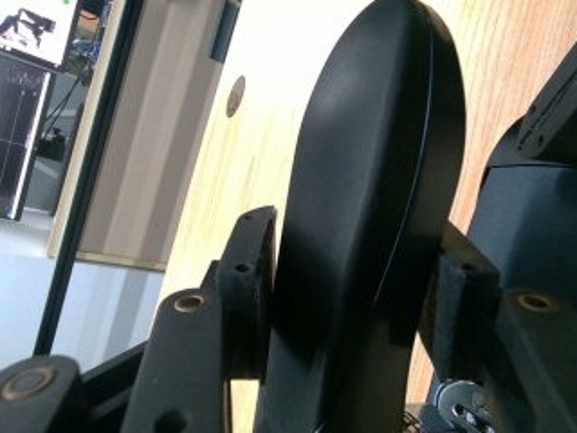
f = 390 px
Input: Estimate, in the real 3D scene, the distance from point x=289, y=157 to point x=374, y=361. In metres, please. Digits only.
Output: 0.246
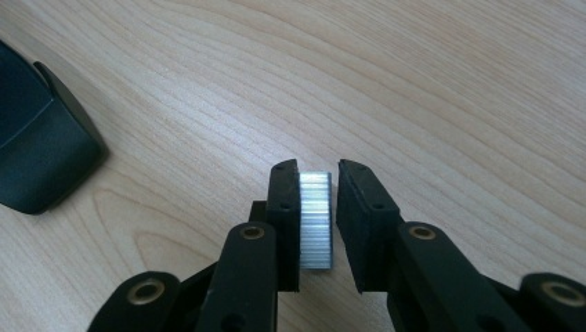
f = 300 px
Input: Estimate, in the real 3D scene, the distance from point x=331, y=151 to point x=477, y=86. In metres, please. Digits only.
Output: 0.073
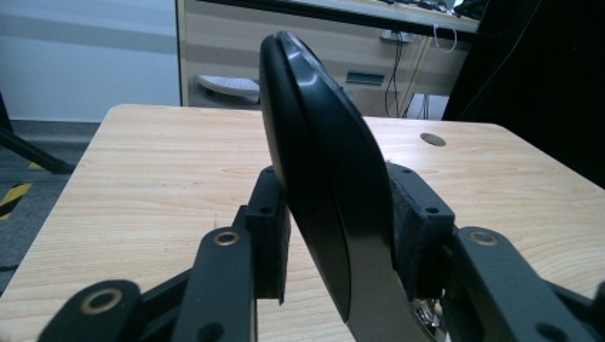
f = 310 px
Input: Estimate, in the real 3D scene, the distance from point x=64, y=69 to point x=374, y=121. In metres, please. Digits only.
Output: 1.272
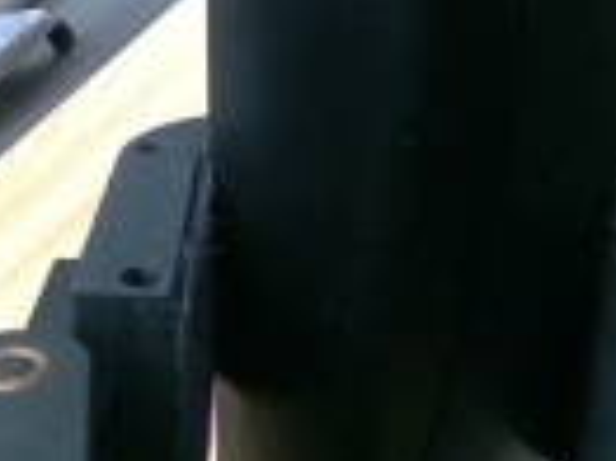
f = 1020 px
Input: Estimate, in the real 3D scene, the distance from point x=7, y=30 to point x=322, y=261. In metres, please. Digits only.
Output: 2.024
